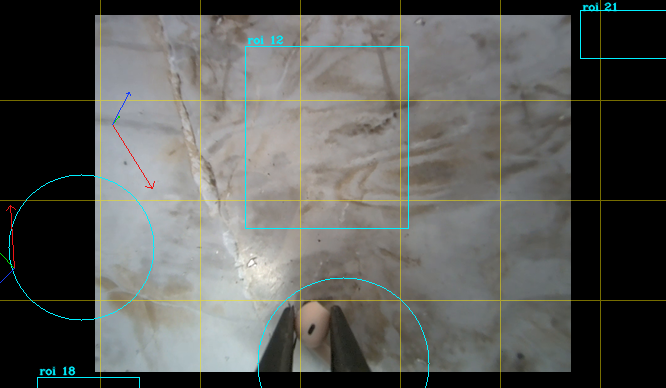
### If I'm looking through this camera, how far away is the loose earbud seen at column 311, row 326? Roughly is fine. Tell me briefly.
Its depth is about 9 cm.

